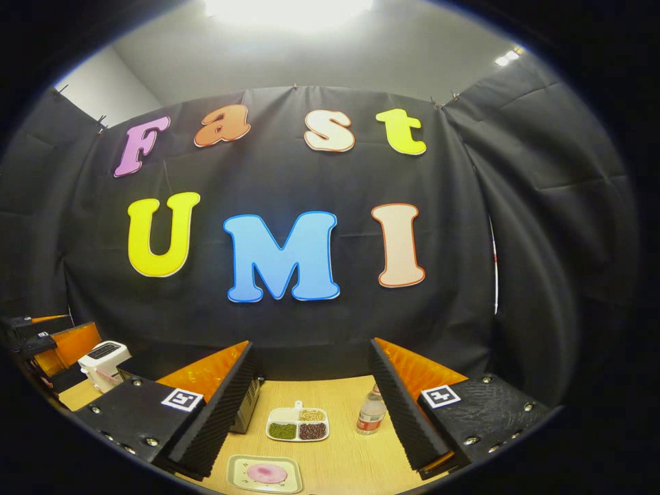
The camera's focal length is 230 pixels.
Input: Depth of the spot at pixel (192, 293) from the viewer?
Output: 58.9 cm
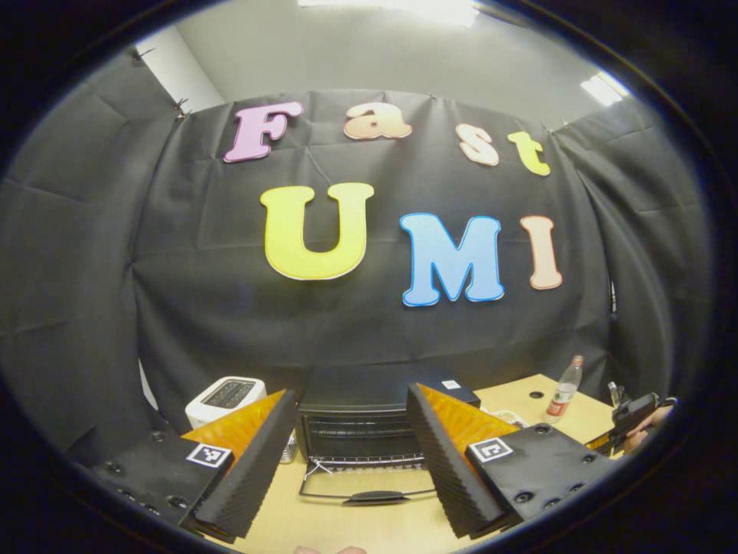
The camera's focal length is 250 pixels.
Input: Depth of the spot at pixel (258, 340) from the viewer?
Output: 67.1 cm
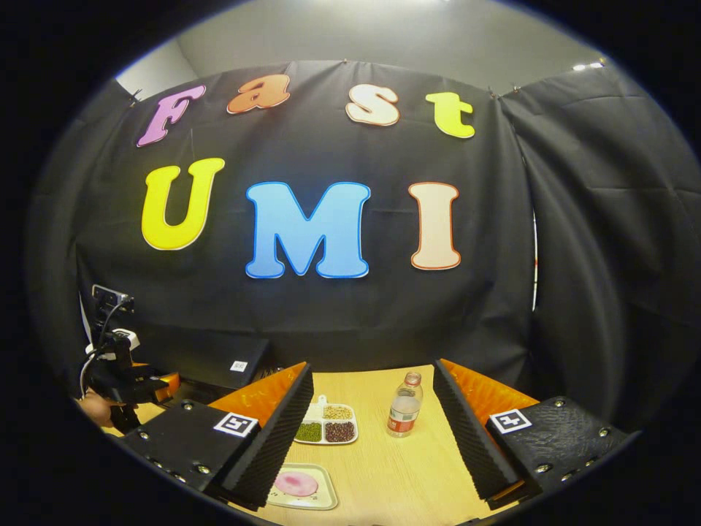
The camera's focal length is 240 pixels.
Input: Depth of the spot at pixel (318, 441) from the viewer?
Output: 35.4 cm
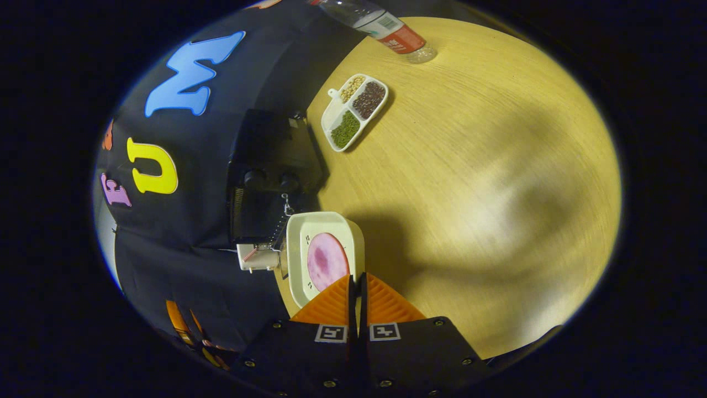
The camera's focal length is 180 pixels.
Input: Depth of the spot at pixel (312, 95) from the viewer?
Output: 42.5 cm
